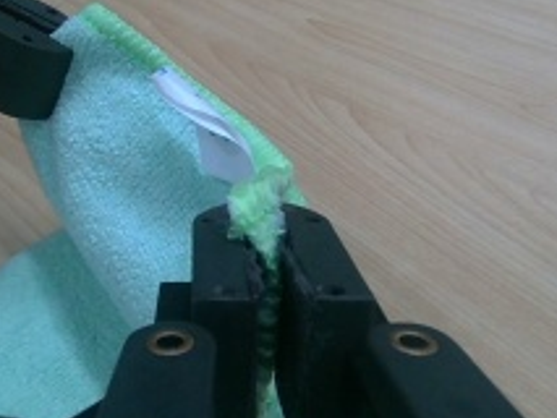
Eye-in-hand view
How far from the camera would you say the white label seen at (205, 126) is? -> 0.109 m
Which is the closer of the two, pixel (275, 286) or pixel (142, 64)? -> pixel (275, 286)
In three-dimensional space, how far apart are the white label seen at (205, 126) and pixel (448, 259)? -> 0.120 m
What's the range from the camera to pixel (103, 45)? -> 0.136 m
